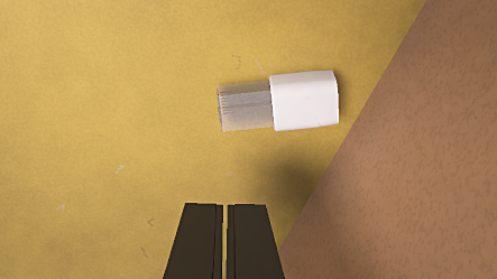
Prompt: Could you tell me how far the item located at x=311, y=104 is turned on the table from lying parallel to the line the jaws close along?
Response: 8°

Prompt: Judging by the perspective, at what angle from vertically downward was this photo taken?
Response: 31°

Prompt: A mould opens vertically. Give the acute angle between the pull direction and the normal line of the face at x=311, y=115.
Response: 0°

